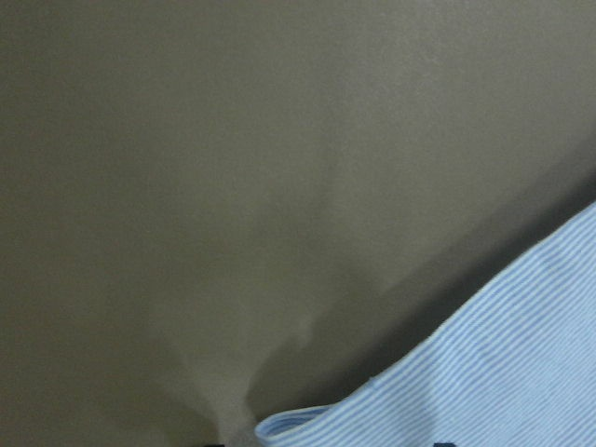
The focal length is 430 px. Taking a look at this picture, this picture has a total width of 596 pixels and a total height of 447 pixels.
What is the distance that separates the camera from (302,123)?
152 mm

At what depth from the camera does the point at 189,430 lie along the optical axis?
14.4cm

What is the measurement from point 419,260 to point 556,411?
9.2cm

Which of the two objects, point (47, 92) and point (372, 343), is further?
point (372, 343)

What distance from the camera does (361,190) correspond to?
0.523 ft

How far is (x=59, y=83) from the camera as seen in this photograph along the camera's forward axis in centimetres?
12.9

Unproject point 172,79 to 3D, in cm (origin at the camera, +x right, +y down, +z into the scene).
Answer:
(-4.0, -4.7, 13.8)

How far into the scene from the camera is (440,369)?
0.159 meters

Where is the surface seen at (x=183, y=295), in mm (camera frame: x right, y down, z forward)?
(-38, 23, 142)

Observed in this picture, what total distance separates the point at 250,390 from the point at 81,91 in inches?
4.37

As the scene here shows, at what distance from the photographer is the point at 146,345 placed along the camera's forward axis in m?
0.139

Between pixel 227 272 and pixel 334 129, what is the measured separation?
0.207 feet

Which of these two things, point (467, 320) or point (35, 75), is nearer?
point (35, 75)

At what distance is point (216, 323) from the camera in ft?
0.478

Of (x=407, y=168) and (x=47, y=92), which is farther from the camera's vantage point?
(x=407, y=168)

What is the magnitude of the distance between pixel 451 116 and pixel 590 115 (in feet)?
0.236

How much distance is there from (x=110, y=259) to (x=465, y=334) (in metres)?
0.128

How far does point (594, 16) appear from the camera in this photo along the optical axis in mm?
188

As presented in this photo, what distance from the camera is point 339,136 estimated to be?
0.512ft

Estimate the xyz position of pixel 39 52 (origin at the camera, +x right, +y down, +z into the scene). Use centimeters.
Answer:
(-7.6, -5.1, 12.7)

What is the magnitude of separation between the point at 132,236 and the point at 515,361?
0.496 ft
